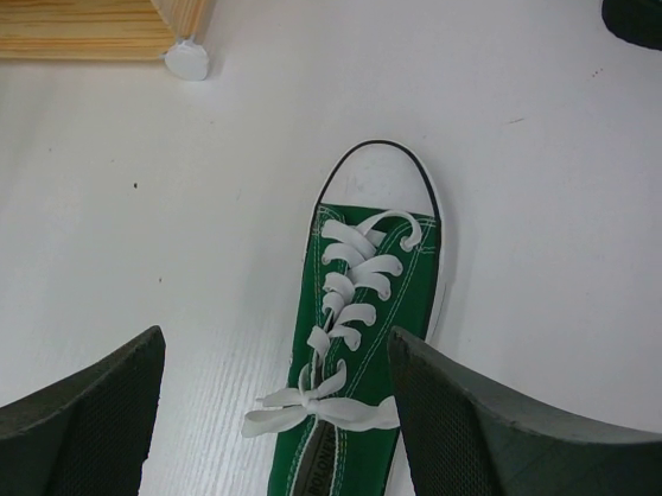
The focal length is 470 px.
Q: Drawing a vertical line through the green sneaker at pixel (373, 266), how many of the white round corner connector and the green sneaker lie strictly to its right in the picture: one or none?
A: none
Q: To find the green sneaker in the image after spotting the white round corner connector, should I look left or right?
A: right
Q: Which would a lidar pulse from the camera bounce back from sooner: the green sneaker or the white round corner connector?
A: the green sneaker
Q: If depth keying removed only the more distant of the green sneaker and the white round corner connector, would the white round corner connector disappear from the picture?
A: yes
